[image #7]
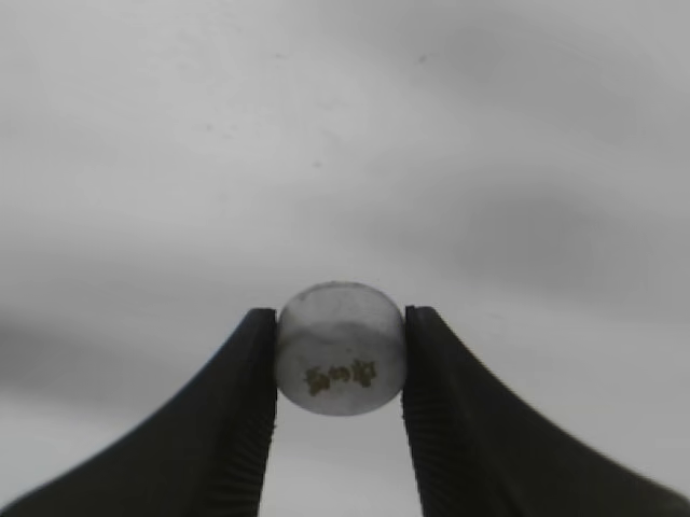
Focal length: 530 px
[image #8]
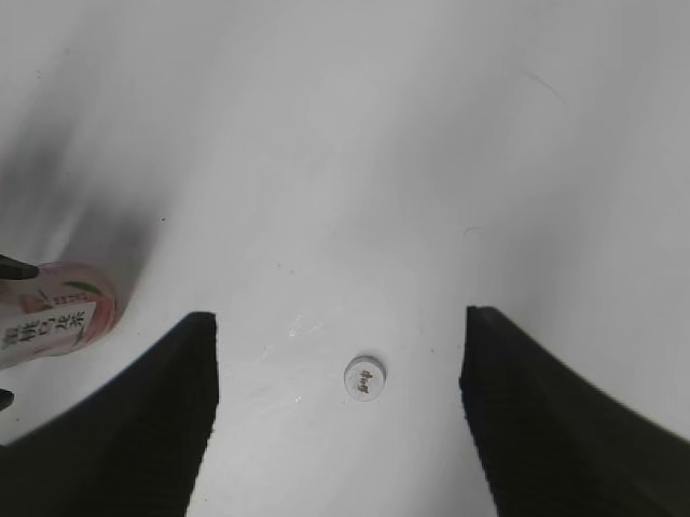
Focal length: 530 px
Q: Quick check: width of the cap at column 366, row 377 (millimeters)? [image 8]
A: approx. 30 millimetres
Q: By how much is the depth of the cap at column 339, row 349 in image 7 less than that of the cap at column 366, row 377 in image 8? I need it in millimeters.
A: 280 millimetres
